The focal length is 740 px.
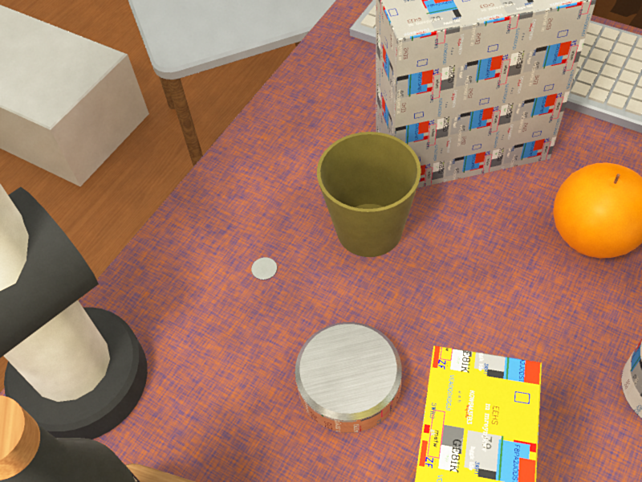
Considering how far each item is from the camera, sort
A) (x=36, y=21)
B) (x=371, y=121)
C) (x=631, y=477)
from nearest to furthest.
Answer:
(x=631, y=477) → (x=371, y=121) → (x=36, y=21)

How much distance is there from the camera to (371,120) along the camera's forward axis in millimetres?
780

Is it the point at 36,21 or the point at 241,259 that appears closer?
the point at 241,259

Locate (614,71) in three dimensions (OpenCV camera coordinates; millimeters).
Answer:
(308, -177, 774)

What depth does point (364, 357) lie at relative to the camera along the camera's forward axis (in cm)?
58.7

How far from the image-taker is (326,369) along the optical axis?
584 mm

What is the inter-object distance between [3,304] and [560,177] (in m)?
0.52

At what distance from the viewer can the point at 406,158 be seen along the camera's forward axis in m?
0.65

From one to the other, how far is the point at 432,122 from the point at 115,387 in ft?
1.15

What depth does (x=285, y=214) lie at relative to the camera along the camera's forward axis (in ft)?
2.35

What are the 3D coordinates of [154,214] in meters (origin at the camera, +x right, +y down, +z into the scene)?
(-0.164, -0.027, 0.728)

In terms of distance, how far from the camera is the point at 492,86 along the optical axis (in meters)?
0.63

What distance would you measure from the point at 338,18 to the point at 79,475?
2.178ft

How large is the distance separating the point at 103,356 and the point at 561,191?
411 millimetres

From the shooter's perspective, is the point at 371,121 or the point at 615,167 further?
the point at 371,121

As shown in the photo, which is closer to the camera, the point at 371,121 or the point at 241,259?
the point at 241,259

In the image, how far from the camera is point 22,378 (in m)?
0.60

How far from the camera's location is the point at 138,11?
154.5 cm

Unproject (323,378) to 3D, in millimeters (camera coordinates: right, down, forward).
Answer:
(2, 108, 579)

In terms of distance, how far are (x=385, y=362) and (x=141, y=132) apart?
1545mm

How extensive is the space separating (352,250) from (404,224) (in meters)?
0.05

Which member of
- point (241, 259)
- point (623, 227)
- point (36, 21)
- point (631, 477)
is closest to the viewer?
point (631, 477)

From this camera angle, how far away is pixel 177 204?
2.404 feet
